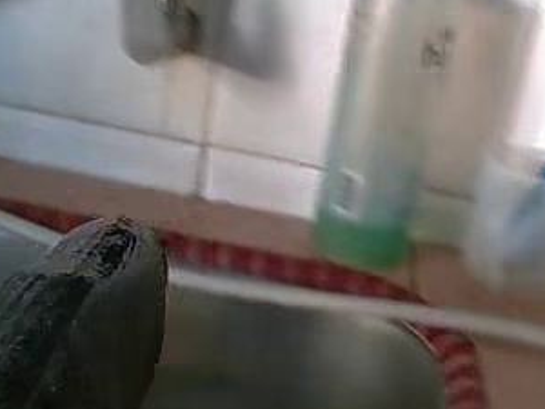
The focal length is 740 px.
Operator: Is pixel x=318, y=322 nearer the camera than pixel x=211, y=111, or is it the reverse?
Robot: pixel x=318, y=322
Operator: Quick sanity check: pixel x=99, y=184 more than 400 mm out from the camera? Write 1 for yes and 0 for no.
Robot: 1
Operator: How far is pixel x=369, y=262 away from pixel x=211, y=111?
Robot: Roughly 148 mm in a straight line.
Operator: Estimate how far from the lens pixel x=407, y=84 is.
Robot: The depth is 402 mm.
Operator: Find the distance between pixel x=475, y=146 and the camera.
Robot: It's 472 mm away.
